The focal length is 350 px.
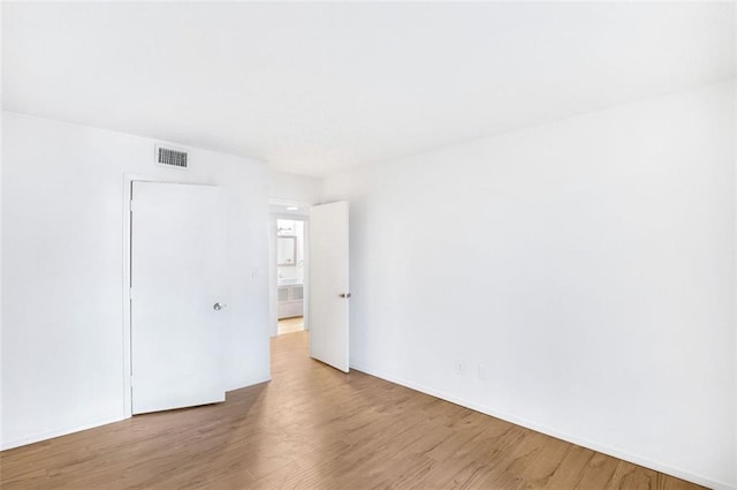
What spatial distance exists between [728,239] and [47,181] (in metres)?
4.74

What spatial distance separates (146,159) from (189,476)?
103 inches

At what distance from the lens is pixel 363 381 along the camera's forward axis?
3977 millimetres

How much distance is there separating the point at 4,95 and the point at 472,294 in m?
3.81

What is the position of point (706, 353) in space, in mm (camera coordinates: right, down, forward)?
(2096, 671, 2146)

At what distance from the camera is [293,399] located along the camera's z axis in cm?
345

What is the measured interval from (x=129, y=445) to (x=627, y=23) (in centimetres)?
407

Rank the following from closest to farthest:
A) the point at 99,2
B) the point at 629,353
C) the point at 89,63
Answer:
the point at 99,2
the point at 89,63
the point at 629,353

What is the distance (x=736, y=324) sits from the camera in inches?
81.1

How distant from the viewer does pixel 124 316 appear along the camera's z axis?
3.03m

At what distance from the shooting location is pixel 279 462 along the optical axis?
2404mm

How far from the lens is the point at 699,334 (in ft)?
7.11

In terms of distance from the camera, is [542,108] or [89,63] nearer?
[89,63]

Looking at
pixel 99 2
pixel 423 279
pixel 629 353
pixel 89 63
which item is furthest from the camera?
pixel 423 279

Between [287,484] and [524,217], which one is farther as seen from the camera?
[524,217]

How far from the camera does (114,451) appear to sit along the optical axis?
8.37 ft

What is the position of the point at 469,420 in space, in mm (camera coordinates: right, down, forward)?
(882, 1533, 3031)

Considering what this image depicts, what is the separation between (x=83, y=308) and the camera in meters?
2.84

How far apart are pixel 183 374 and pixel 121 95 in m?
2.41

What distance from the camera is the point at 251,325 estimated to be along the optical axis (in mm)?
3869

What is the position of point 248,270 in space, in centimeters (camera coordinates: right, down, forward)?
(-134, 28, 385)

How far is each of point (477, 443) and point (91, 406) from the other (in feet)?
10.4

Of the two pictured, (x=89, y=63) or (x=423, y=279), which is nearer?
(x=89, y=63)
